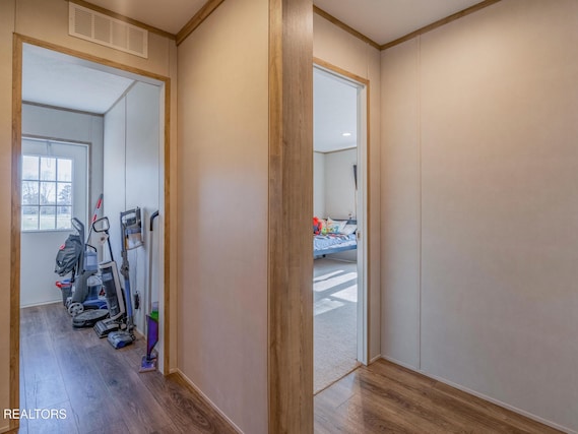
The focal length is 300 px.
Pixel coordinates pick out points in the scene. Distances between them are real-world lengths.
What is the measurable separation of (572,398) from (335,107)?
398 cm

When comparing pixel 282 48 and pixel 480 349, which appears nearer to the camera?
pixel 282 48

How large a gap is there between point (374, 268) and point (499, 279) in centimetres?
92

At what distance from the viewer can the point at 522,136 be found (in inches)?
73.0

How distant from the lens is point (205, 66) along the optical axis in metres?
2.08

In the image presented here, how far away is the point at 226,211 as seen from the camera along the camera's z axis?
1885mm

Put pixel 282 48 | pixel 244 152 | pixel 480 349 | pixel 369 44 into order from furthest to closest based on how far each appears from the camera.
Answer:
pixel 369 44 → pixel 480 349 → pixel 244 152 → pixel 282 48

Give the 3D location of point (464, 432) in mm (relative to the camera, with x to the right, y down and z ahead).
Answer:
(1056, 1291, 1752)

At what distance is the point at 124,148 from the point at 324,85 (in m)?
2.56

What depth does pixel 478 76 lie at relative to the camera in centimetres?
204

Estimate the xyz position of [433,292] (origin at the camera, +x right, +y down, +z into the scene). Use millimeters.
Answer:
(1136, 590, 2303)

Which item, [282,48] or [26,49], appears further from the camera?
[26,49]

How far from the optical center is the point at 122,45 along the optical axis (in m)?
2.22

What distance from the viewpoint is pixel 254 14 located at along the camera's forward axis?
5.28ft

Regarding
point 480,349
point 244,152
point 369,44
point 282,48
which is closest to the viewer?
point 282,48

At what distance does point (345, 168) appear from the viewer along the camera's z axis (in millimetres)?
7544

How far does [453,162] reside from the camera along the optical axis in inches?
85.8

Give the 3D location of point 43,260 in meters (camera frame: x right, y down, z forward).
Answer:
(-3.44, 0.61, 4.31)

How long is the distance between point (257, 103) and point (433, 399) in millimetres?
2267

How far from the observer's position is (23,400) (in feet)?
7.08

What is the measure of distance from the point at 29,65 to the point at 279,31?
3066 millimetres

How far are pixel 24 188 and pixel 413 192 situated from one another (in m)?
5.00

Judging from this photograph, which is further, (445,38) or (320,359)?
(320,359)
